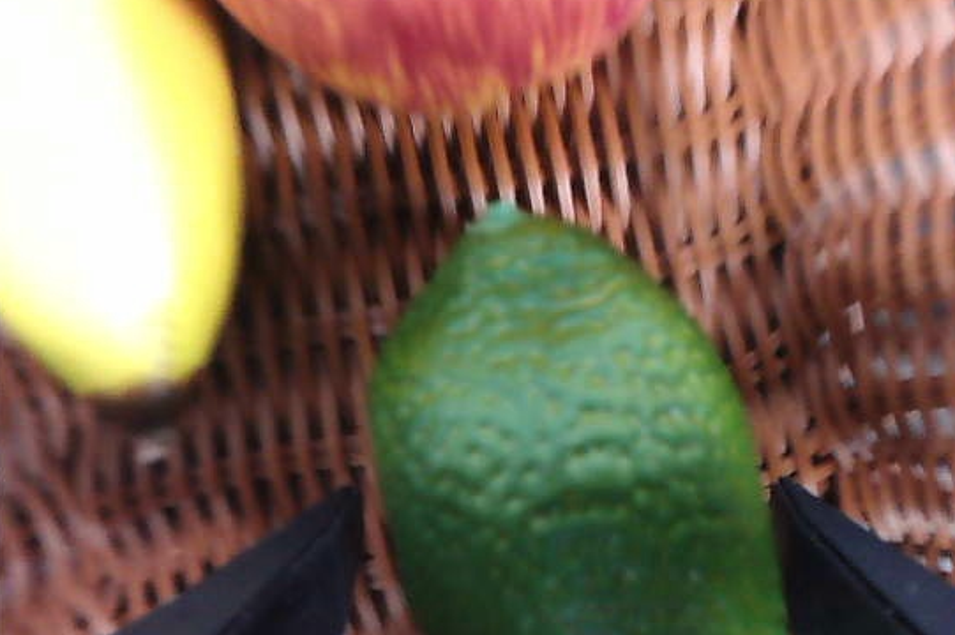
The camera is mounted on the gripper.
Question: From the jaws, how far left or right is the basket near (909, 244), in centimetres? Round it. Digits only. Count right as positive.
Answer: +5

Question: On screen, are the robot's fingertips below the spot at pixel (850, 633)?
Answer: no

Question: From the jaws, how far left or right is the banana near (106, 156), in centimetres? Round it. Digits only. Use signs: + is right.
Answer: -6

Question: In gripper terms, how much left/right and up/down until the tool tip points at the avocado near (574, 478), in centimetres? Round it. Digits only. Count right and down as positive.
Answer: +0, -2

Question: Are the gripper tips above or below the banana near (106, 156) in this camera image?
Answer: below

